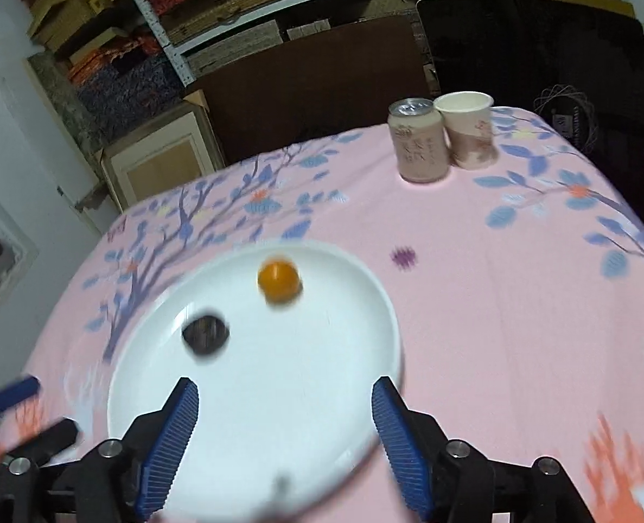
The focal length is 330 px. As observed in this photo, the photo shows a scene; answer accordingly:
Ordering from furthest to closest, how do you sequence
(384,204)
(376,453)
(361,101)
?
1. (361,101)
2. (384,204)
3. (376,453)

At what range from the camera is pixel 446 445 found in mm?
73

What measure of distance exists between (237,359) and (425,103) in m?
0.339

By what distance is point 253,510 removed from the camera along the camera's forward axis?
0.494 ft

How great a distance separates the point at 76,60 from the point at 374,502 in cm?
191.4

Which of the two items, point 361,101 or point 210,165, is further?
point 210,165

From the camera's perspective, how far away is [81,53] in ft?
3.487

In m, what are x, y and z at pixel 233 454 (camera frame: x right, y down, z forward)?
(-0.063, 0.140, 0.207)

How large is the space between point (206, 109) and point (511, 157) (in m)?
1.161

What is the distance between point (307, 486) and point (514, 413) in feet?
0.457

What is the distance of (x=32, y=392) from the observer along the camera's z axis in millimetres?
168

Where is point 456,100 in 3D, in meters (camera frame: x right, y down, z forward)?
(0.171, -0.204, 0.361)

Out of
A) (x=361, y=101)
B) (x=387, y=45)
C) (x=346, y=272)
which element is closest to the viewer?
(x=346, y=272)

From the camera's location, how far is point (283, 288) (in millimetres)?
284

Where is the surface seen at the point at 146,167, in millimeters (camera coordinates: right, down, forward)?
(-765, -439, 1306)

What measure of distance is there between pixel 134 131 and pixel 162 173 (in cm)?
25.3

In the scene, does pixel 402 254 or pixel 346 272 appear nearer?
pixel 346 272

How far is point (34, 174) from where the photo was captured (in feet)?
3.384

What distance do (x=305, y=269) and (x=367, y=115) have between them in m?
1.034

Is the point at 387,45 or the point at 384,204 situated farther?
the point at 387,45

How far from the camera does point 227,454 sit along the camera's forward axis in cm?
20.8

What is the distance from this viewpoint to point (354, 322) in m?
0.257

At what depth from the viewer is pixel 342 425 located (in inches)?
7.84
